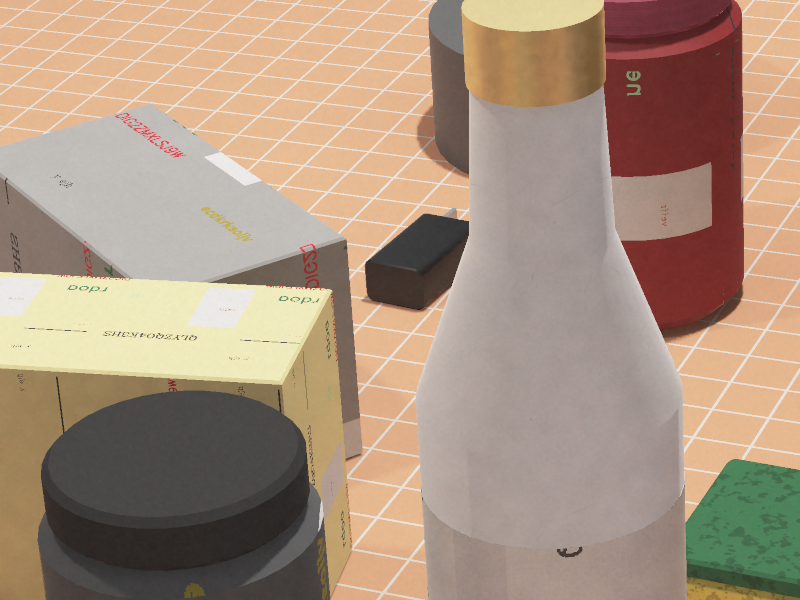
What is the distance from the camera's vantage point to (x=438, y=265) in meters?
1.01

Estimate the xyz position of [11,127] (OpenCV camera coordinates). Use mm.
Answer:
(-152, -67, 1167)

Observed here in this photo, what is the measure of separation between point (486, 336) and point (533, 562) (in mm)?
52

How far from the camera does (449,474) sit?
65.8cm

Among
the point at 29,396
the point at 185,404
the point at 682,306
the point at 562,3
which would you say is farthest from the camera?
the point at 682,306

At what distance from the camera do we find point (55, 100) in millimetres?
1189

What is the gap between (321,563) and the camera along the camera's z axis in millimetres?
735

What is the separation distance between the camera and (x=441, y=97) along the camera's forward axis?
110.6 cm

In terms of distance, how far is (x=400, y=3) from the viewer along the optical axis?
4.133ft

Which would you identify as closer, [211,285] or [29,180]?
[211,285]

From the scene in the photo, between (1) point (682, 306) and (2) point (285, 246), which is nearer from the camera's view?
(2) point (285, 246)

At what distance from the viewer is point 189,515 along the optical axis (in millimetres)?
703

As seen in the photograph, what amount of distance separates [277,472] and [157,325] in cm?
11.5

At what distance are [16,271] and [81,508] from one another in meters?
0.26

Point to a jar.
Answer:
(182, 504)

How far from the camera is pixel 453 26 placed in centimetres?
110.6

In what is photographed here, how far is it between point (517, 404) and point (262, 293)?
204 mm

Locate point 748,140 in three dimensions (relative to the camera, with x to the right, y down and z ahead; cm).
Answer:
(13.0, -6.0, 111.5)
